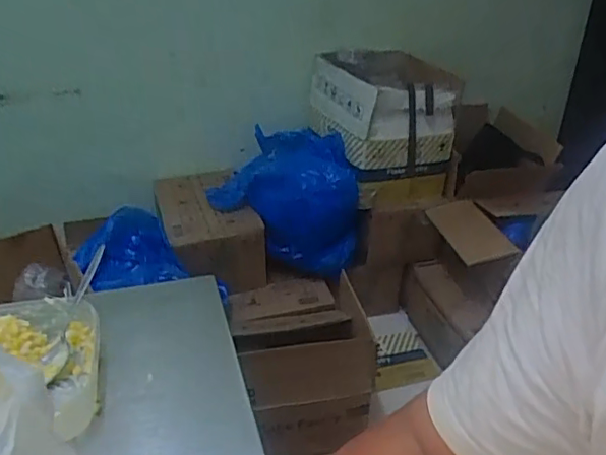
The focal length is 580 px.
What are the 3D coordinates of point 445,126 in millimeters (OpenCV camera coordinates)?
(406, -287, 1647)

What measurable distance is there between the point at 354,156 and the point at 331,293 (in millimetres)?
382

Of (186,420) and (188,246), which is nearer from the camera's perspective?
(186,420)

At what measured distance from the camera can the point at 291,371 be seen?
4.204 feet

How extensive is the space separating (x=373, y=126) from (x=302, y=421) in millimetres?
781

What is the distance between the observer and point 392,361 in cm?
172.5

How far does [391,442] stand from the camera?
0.389 m

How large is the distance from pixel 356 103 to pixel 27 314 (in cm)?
117.3

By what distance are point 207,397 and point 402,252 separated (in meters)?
1.264

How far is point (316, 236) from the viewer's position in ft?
5.394

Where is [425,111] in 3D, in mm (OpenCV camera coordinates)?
(342, -324, 1616)

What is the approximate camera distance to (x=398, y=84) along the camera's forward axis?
159.1 centimetres

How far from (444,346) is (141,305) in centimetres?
129.6

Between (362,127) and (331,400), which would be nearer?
(331,400)

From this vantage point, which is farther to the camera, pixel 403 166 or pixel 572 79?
pixel 572 79

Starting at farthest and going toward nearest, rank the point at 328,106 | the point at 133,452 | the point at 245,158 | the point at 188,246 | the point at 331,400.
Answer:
1. the point at 245,158
2. the point at 328,106
3. the point at 188,246
4. the point at 331,400
5. the point at 133,452

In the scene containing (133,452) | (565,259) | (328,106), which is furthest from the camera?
(328,106)

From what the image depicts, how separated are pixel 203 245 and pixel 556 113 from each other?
148.2 centimetres

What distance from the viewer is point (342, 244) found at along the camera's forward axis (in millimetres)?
1692

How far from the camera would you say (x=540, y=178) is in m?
1.743

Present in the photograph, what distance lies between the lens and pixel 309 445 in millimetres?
1409

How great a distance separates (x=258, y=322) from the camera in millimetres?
1530

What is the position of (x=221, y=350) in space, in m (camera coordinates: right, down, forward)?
(-0.092, 0.139, 0.655)
